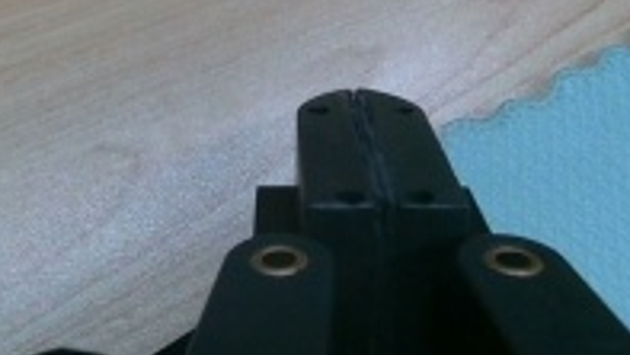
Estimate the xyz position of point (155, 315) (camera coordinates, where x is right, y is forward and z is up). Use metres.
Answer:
(-0.026, 0.112, -0.022)

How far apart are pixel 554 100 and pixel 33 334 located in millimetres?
105

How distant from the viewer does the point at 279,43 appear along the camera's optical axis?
135mm

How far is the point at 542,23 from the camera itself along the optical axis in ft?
0.48

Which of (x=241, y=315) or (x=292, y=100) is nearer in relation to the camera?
(x=241, y=315)

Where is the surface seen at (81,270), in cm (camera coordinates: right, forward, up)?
(-3.8, 11.3, -1.5)

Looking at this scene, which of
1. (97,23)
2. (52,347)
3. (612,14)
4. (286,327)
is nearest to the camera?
(286,327)

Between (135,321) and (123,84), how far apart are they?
4.3 cm

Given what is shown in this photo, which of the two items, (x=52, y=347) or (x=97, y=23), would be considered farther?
(x=97, y=23)

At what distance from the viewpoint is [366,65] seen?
0.14 m

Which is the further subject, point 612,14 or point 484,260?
point 612,14

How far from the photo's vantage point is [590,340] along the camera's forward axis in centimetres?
6.4

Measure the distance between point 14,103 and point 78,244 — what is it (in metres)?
0.03

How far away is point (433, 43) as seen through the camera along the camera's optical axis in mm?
141

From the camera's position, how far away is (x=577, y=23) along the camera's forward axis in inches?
5.86

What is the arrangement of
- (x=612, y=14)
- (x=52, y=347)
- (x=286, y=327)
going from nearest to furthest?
(x=286, y=327) → (x=52, y=347) → (x=612, y=14)

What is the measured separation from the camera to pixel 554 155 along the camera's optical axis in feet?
0.44

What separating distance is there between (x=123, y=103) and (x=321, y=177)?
0.180 feet

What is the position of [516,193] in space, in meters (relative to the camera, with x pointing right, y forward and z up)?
(0.037, 0.131, -0.003)

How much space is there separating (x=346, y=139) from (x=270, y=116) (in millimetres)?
38

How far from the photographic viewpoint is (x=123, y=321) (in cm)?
11.1

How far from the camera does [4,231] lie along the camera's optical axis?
0.11m

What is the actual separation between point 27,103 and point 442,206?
8.0 centimetres
